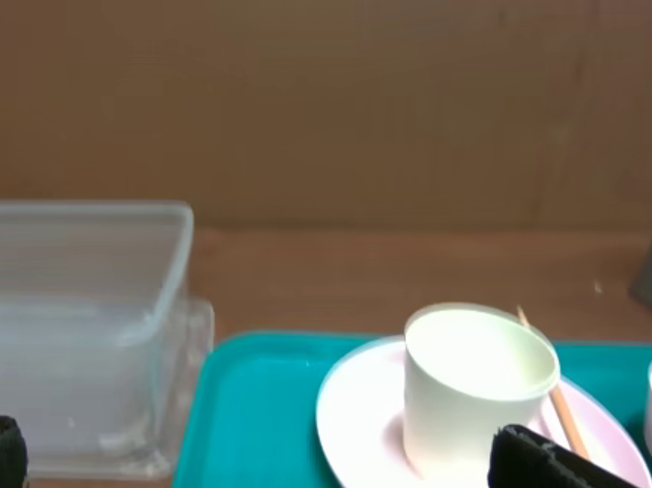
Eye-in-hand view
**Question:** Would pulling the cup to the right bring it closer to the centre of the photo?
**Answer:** No

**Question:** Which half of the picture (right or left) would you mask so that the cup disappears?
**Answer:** Right

